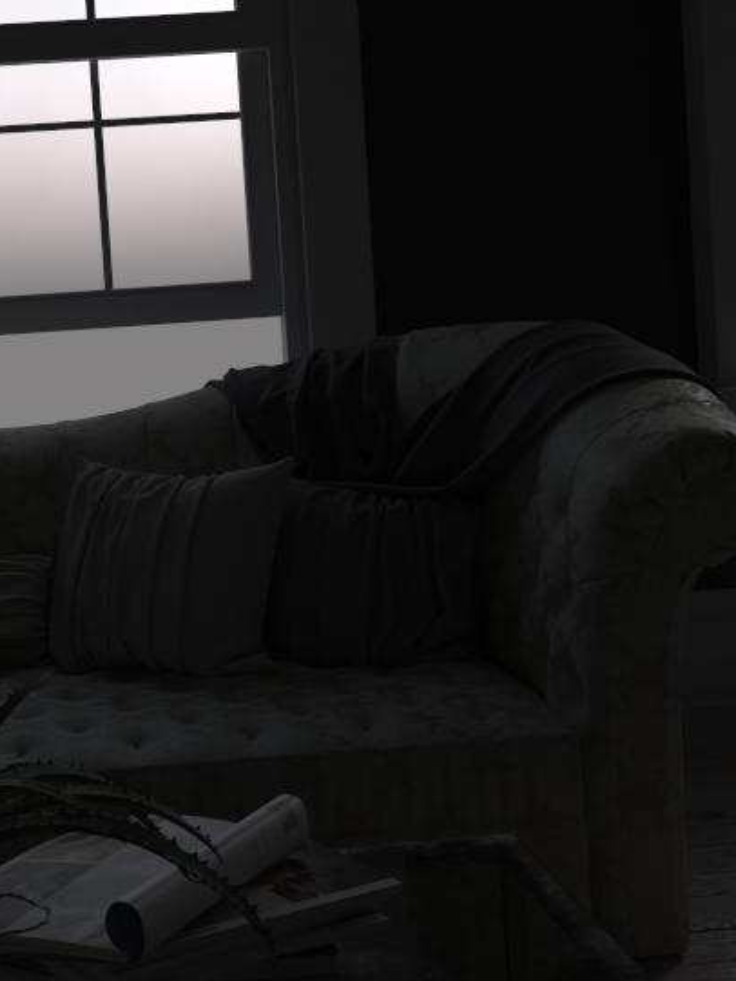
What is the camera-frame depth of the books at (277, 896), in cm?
159.1
